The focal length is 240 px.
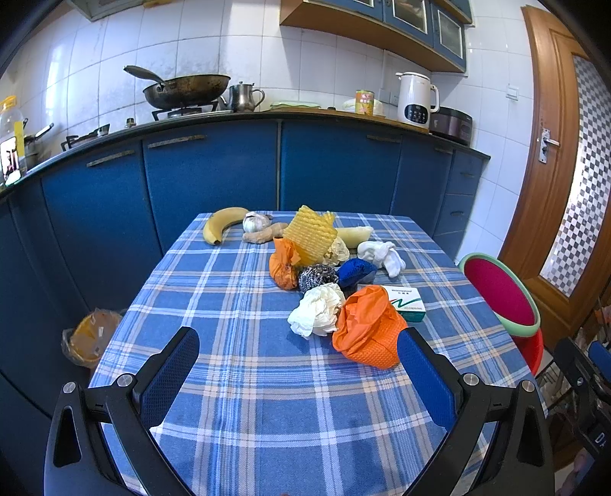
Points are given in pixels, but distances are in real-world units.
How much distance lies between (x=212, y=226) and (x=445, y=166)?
1045 millimetres

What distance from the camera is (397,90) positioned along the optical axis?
1086mm

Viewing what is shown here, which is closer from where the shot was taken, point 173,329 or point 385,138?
point 173,329

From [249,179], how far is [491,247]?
1416mm

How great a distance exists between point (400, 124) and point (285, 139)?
434mm

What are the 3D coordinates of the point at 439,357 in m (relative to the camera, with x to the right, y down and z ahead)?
(0.057, 0.040, 0.078)

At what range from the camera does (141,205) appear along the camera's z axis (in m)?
0.534

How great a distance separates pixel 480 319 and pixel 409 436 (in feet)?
0.728

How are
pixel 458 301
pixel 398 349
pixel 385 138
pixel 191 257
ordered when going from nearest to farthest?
pixel 398 349, pixel 458 301, pixel 191 257, pixel 385 138

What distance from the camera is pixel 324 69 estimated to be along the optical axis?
916 millimetres

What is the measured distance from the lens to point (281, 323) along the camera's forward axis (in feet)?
0.889

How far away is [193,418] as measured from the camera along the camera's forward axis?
162 millimetres

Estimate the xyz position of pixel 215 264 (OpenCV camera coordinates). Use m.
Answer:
(-0.139, 0.006, 0.369)

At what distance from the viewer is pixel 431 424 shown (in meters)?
0.158

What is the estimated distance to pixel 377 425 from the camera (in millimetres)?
166

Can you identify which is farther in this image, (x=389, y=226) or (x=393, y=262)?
(x=389, y=226)

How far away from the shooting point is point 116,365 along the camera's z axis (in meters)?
0.186
